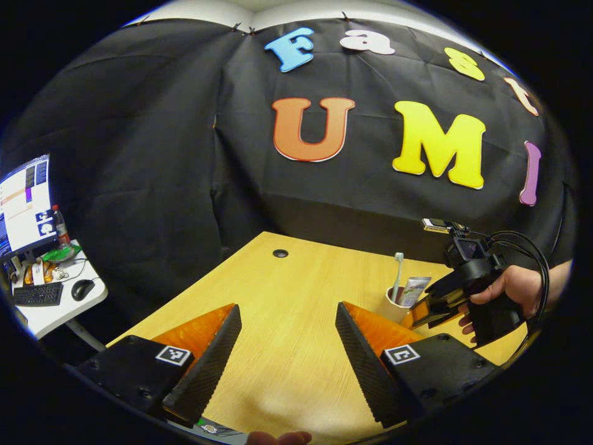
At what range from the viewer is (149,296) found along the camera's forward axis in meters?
0.543

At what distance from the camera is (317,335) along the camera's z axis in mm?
313

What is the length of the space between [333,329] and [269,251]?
354mm

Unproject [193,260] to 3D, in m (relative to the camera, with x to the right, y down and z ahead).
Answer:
(-0.418, 0.174, 0.698)

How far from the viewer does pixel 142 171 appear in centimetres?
46.1

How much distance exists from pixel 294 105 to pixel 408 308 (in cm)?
77.3

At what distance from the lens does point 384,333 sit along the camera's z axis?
9.1 centimetres

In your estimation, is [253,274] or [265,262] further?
[265,262]

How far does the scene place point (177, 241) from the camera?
0.629m

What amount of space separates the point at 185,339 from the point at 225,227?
75.2cm

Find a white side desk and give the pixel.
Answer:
[52,309]

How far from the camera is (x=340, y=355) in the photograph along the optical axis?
0.265 meters

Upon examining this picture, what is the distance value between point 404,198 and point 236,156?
0.626 m

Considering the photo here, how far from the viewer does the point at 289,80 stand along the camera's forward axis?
1.889 feet

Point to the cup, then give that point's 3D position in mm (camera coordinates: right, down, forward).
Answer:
(390, 304), at (180, 176, 311)

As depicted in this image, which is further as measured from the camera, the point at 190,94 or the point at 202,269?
the point at 202,269

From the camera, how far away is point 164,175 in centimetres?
53.2

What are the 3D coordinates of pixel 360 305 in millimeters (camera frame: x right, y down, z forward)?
(149, 215, 398)

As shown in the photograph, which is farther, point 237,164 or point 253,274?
point 237,164
